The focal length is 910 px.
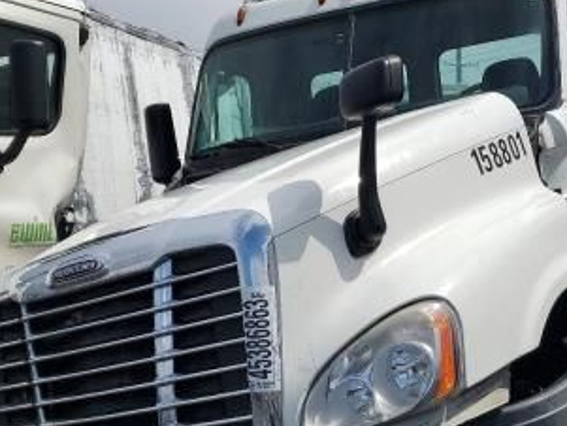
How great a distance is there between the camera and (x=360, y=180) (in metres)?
2.60

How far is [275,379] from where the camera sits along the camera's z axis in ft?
7.88

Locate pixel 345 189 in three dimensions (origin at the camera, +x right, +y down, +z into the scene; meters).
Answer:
(0.19, -0.07, 2.72)

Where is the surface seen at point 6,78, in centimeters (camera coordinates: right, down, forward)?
(-160, -78, 546)

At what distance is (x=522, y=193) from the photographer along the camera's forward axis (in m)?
3.25

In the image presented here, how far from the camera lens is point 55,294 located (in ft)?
9.24

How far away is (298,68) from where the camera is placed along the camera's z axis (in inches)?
175

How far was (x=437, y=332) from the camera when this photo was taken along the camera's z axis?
95.7 inches

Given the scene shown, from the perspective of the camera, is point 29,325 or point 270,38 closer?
point 29,325

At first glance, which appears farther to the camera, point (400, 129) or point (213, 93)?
point (213, 93)

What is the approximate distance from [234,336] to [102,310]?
18.7 inches

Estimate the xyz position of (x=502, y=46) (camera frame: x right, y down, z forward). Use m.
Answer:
(0.98, -0.75, 4.05)

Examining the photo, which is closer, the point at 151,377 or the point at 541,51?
the point at 151,377

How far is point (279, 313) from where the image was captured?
244 centimetres

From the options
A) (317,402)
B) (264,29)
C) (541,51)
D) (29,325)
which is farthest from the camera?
(264,29)

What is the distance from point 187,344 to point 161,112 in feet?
9.05

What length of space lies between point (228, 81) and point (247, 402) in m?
2.55

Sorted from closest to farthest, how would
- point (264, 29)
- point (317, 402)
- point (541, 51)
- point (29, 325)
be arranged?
1. point (317, 402)
2. point (29, 325)
3. point (541, 51)
4. point (264, 29)

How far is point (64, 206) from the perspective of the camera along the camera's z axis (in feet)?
19.4

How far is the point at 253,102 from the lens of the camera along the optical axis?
4.54 meters

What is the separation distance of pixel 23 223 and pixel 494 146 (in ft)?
10.7

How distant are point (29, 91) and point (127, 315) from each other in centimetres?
272

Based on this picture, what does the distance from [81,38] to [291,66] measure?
91.4 inches
